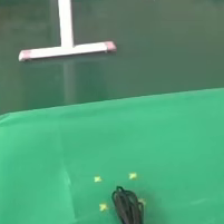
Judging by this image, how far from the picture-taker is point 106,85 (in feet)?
6.83

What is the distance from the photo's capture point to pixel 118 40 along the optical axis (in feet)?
7.82

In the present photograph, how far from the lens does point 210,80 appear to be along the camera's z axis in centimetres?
211.1

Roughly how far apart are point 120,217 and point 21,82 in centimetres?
146.5

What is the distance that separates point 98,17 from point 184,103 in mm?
1690

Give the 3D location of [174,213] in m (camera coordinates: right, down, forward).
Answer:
(0.093, 0.152, 0.753)

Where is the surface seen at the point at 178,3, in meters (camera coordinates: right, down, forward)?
(0.368, -0.604, 2.715)

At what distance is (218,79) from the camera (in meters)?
2.11

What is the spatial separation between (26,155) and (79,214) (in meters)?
0.16

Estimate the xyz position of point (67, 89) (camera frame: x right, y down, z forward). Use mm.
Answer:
(-192, -96, 2057)

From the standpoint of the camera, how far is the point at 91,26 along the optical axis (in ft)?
8.18

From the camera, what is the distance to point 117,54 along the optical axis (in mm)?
2281

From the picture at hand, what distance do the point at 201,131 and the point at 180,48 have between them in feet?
4.80

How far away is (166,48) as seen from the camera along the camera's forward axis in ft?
7.64

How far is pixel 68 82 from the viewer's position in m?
2.10

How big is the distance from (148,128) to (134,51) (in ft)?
4.67

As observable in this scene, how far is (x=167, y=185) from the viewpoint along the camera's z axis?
0.80m

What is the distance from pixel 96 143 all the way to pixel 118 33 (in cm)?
164.0
